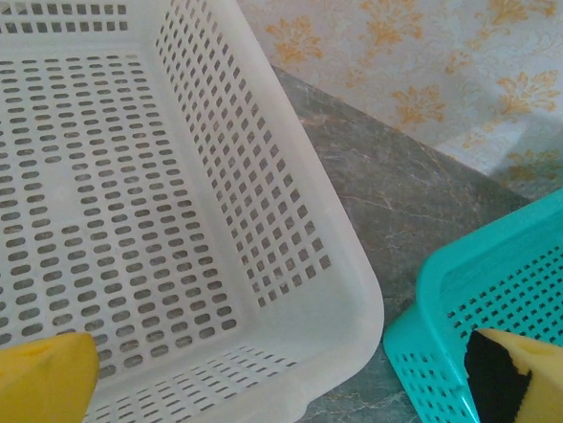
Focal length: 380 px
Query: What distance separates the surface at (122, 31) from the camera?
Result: approx. 32.3 cm
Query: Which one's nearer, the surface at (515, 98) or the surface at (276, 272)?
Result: the surface at (276, 272)
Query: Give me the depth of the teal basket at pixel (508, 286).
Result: approx. 35.4 cm
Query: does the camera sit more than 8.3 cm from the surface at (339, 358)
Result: yep
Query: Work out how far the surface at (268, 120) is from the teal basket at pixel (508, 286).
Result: approx. 28.4 cm
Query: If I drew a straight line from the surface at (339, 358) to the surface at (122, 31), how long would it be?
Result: approx. 31.8 cm
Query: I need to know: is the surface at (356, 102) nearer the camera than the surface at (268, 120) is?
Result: nope
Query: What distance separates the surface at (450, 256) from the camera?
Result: approx. 22.0 cm
